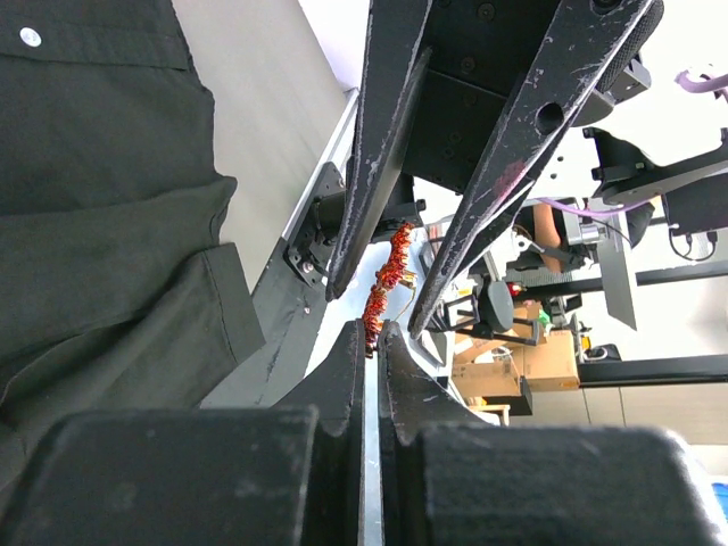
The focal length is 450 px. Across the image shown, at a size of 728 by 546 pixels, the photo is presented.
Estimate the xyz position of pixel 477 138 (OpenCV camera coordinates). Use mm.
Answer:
(42, -53, 174)

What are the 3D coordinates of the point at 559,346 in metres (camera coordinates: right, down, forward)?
(1.673, 0.641, 3.912)

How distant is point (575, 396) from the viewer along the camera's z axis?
3.783m

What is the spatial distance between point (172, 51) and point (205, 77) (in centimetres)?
4.6

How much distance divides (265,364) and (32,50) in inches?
12.49

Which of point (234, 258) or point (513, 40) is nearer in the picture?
point (513, 40)

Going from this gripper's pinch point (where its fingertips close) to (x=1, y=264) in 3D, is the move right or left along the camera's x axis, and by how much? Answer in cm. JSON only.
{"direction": "left", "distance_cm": 22.2}

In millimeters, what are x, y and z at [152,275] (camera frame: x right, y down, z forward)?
(-175, 2, 357)

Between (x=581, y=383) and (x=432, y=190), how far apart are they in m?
3.845

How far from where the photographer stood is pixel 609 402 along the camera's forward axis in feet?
11.982

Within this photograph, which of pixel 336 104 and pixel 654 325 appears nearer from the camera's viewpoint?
pixel 336 104

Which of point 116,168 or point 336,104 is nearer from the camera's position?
point 116,168

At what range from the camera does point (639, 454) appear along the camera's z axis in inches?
1.23

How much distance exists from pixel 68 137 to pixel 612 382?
4.162 metres

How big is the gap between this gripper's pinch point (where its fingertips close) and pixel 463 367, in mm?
3332

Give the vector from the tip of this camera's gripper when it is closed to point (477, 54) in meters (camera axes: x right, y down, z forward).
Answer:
(0.036, -0.094, 0.002)

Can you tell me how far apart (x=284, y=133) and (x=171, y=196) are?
0.827 feet

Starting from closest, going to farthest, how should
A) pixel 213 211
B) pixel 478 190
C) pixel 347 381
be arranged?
pixel 347 381 < pixel 478 190 < pixel 213 211

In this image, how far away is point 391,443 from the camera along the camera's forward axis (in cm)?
4.1

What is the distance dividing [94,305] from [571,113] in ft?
1.032

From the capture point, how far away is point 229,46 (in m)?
0.490

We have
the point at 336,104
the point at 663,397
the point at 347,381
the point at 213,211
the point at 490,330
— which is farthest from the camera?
the point at 663,397

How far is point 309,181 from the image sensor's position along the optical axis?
1.990 ft

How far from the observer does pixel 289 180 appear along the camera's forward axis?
56.1 cm

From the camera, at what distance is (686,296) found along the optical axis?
3834 mm

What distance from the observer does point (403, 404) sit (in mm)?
79

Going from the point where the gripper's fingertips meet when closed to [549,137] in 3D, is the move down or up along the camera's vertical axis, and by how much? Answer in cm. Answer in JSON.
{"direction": "up", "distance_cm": 6.1}
